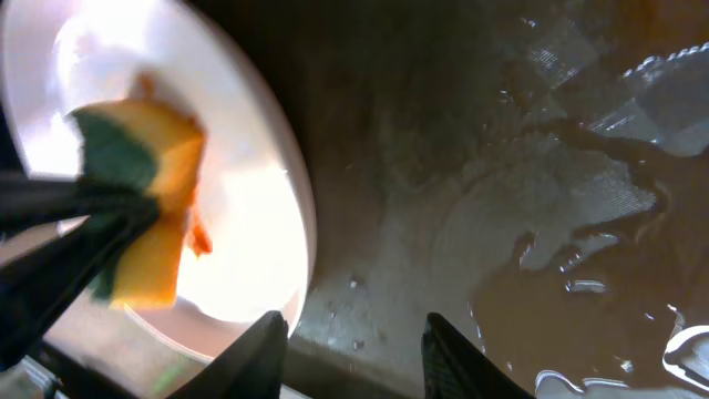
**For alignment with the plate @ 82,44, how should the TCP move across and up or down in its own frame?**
Shift 0.123 meters to the left and 0.067 meters up.

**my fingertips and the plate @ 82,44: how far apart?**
Something like 0.175 meters.

